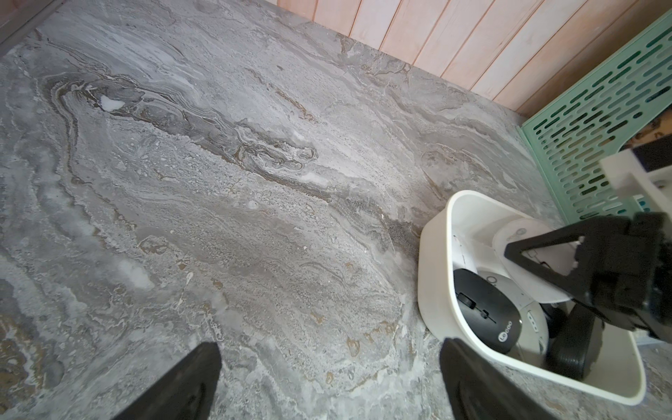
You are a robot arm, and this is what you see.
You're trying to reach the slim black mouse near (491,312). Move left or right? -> Right.
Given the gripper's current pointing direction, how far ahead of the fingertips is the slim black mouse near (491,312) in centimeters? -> Approximately 9.3 centimetres.
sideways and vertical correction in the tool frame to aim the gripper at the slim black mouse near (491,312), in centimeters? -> Right: 14.8 centimetres and down: 8.5 centimetres.
